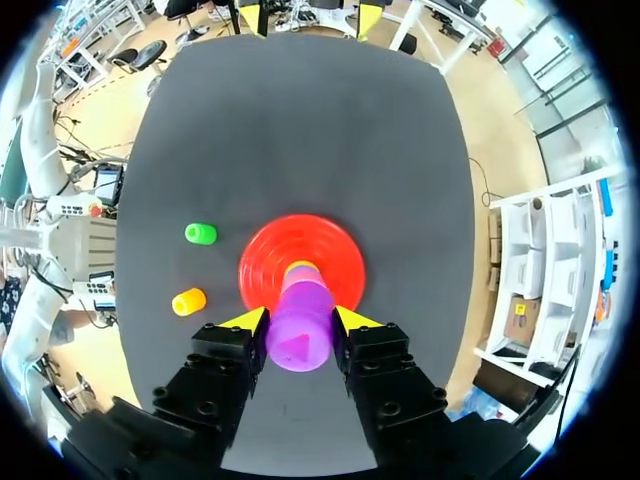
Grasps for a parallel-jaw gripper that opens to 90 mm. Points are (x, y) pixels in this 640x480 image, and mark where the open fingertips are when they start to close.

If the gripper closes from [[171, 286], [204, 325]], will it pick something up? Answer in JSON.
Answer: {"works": true}

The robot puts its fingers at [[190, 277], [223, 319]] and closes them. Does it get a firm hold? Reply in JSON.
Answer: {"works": false, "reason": "slips"}

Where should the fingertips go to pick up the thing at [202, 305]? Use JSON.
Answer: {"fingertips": [[183, 285], [199, 317]]}

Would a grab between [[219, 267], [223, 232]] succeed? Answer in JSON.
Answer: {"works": false, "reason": "misses"}

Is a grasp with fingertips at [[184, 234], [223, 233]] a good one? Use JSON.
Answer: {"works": true}

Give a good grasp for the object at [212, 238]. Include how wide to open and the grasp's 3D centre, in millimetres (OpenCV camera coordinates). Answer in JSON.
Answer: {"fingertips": [[201, 251], [206, 217]], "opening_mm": 47, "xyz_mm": [-141, 1, 262]}

